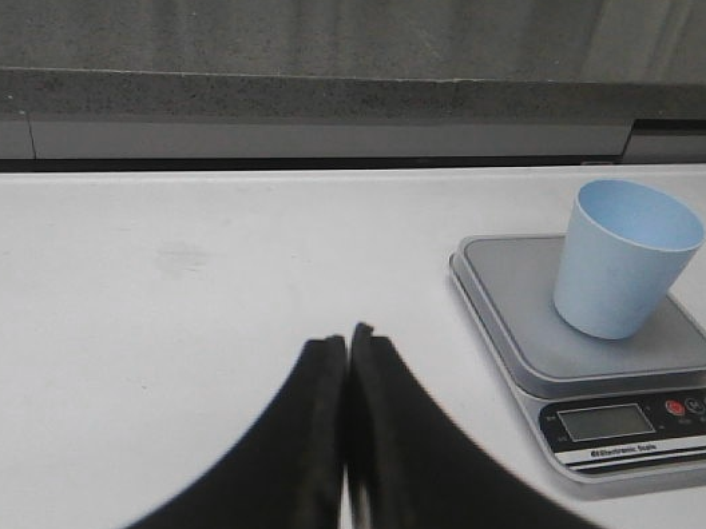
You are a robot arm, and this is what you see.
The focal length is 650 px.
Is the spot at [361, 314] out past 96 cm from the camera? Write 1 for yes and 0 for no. 0
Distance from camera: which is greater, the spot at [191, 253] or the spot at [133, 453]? The spot at [191, 253]
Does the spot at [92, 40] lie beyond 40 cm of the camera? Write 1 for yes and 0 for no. 1
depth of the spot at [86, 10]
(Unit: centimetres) 63.8 cm
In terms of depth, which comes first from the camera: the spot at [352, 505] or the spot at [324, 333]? The spot at [352, 505]
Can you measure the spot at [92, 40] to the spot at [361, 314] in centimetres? 35.0 cm
